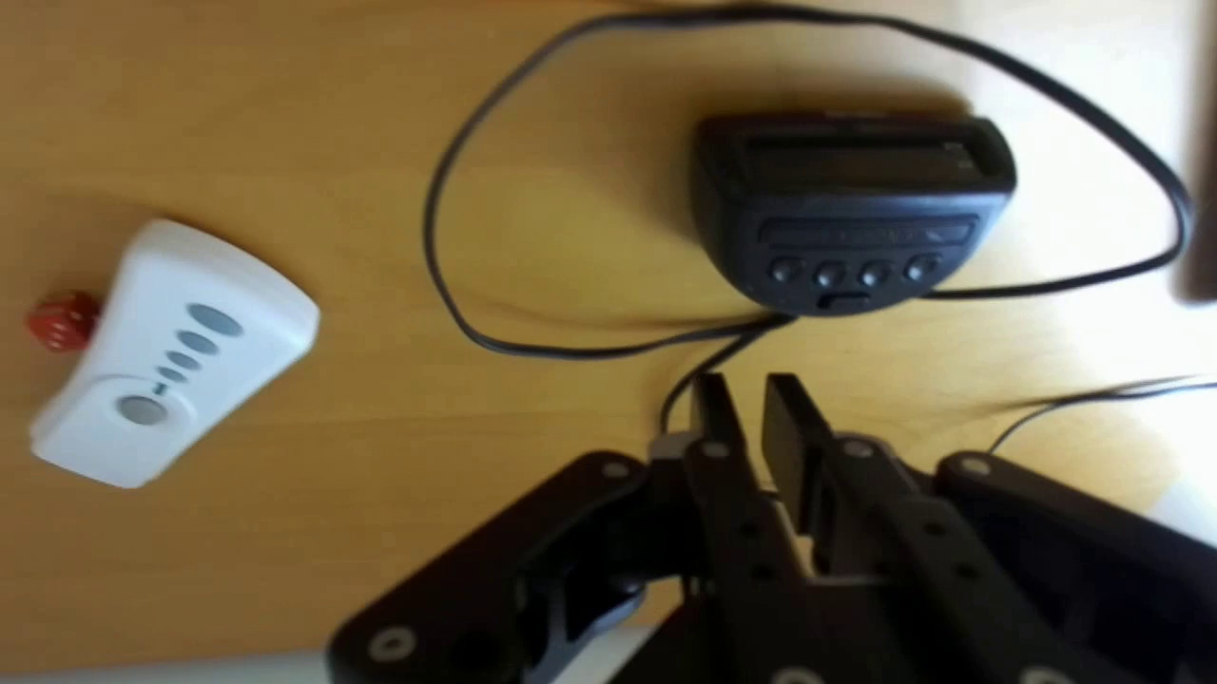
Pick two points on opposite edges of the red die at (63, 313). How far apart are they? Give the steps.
Actual span ≈ 2.3 cm
Edge pixels: (49, 348), (74, 290)
Span in pixels = sqrt((74 - 49)^2 + (348 - 290)^2) = 63 px
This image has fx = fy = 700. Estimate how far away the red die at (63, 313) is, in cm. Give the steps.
Distance = focal length * actual span / span in pixels = 700 * 2.3 / 63 = 25.6 cm
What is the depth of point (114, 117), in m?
0.21
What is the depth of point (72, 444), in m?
0.26
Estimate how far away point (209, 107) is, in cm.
20.7
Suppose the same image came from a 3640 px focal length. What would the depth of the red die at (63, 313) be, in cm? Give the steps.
Distance = focal length * actual span / span in pixels = 3640 * 2.3 / 63 = 132.9 cm
